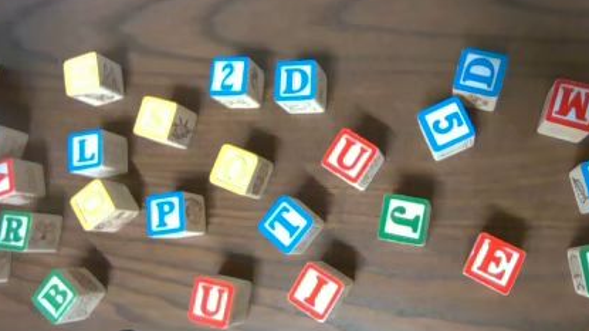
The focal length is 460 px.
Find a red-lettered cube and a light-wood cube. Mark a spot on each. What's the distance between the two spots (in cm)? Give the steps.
Red-lettered cube: at (497, 259), depth ≈ 28.6 cm
Light-wood cube: at (92, 74), depth ≈ 36.1 cm
Difference in the image plane ≈ 32.6 cm
Depth difference = 36.1 - 28.6 = 7.5 cm
Straight-line distance = √(difference in the image plane² + depth difference²) = √(32.6² + 7.5²) = 33.5 cm
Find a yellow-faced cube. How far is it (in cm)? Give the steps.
Pixel: (241, 172)
Opposite edges: (216, 162), (266, 181)
Size in the image = √((266 - 216)² + (181 - 162)²) = 53 px
Actual size ≈ 3.8 cm
Depth = focal length · actual size / size in the image = 460 · 3.8 / 53 = 33.0 cm
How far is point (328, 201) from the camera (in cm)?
34.2
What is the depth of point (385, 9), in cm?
35.6
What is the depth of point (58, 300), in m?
0.34
